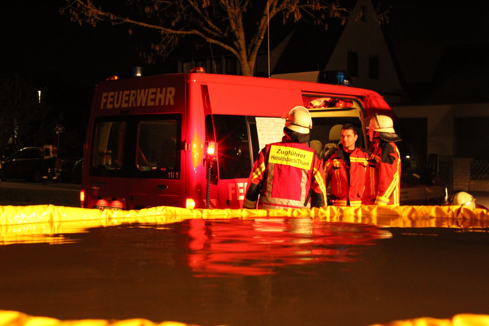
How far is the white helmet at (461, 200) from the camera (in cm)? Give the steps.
Edge pixels: (451, 199), (475, 204)
Physical span ≈ 18.7 cm
Span in pixels = √((475 - 451)² + (204 - 199)²) = 25 px
Focal length ≈ 650 px
Distance = focal length · physical span / span in pixels = 650 · 18.7 / 25 = 486.2 cm
